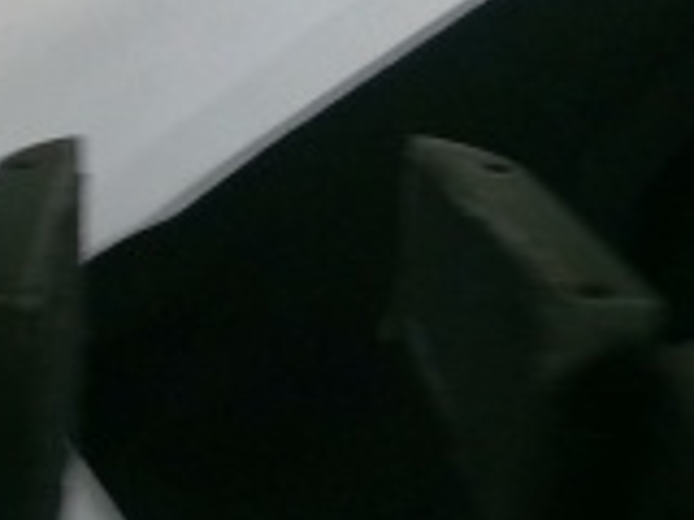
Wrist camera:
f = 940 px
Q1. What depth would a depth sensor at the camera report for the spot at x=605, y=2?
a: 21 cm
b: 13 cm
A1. a

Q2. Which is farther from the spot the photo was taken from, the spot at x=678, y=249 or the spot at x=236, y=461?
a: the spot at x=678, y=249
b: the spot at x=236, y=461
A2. a

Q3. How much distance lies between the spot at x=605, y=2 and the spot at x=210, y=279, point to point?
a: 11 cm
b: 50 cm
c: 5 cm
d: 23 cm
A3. a

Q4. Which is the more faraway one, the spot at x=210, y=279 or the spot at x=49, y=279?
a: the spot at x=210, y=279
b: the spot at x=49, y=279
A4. a

